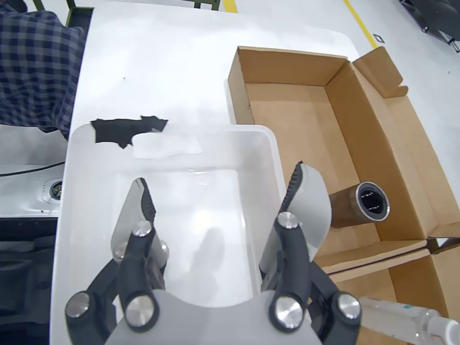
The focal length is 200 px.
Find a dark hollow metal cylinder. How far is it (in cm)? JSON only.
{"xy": [358, 205], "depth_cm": 23.6}
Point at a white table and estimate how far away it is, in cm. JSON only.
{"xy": [152, 56], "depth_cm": 34.4}
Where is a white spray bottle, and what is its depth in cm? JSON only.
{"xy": [412, 325], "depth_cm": 18.5}
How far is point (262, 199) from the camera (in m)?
0.232
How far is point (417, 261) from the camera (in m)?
0.252
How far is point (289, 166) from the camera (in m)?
0.317
